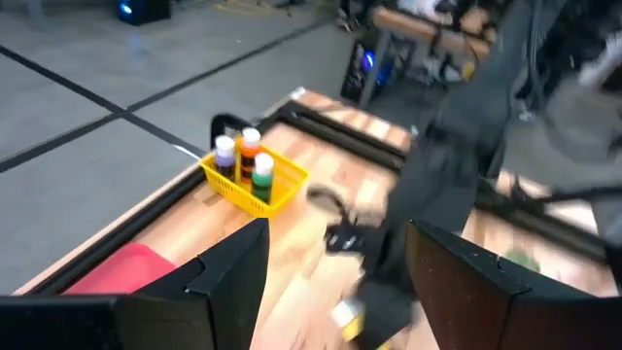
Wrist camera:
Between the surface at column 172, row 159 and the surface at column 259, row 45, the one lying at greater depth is the surface at column 259, row 45.
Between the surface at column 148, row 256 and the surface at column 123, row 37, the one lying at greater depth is the surface at column 123, row 37.
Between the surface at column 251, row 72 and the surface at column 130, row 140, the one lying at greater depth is the surface at column 251, row 72.
